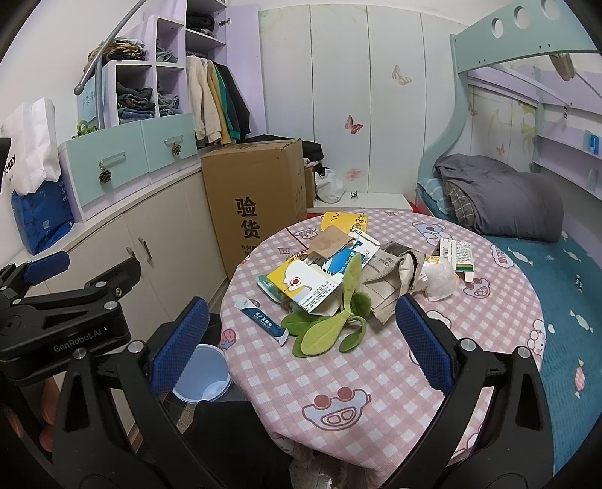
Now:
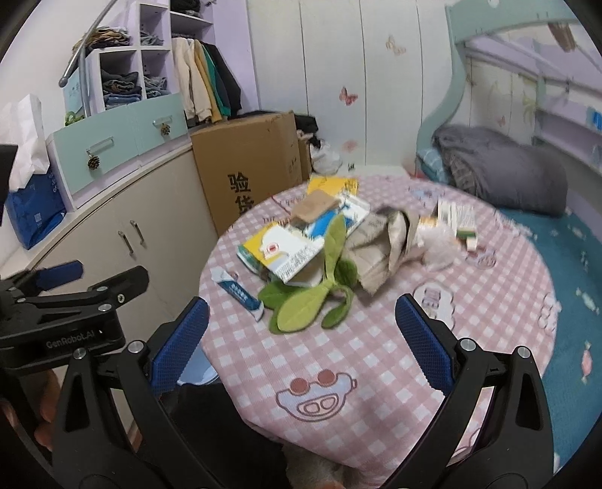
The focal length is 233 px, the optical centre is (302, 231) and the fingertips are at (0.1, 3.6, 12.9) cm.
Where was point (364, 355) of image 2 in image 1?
[376, 375]
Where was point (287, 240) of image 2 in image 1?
[309, 274]
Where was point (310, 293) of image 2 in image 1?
[329, 322]
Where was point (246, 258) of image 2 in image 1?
[267, 287]
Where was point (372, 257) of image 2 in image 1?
[384, 291]
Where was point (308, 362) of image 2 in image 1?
[329, 382]
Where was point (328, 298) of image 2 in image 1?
[345, 327]
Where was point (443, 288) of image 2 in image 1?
[443, 316]
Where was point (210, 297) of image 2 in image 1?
[234, 323]
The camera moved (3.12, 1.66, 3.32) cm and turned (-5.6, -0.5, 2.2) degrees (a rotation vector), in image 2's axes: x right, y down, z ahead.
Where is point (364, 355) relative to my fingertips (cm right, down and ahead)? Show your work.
Match in image 1: (376, 375)
Lens distortion: too large to triangulate
Depth by eye ≈ 19.3 cm
Right of the camera ≈ 5.9 cm
Down from the camera ≈ 11.8 cm
From the fingertips = (right, down, depth) − fingertips = (5.9, 11.8, 19.3) − (0.1, 3.6, 12.9) = (5.8, 8.2, 6.4) cm
Between the fingers? no
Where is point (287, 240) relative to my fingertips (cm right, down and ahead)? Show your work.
Match in image 1: (309, 274)
Lens distortion: small
With the camera's turn undone = (309, 274) rotated by (5.6, 0.5, -2.2) degrees = (312, 250)
Disparity in x = 312 − 287 = 25 px
Pixels from centre = 312 − 302 = 10 px
Depth = (focal length × move right − pixels from centre × move ahead) / disparity = (233 × 3.12 − 10 × 3.32) / 25 = (726.96 − 33.2) / 25 = 693.76 / 25 = 27.8 cm
Right of the camera = (x − centre x) × depth / focal length = (287 − 302) × 27.8 / 233 = -1.8 cm
Down from the camera = (y − centre y) × depth / focal length = (240 − 231) × 27.8 / 233 = 1.1 cm
From the fingertips = (right, down, depth) − fingertips = (-1.8, 1.1, 27.8) − (0.1, 3.6, 12.9) = (-1.9, -2.5, 14.9) cm
Between the fingers? no
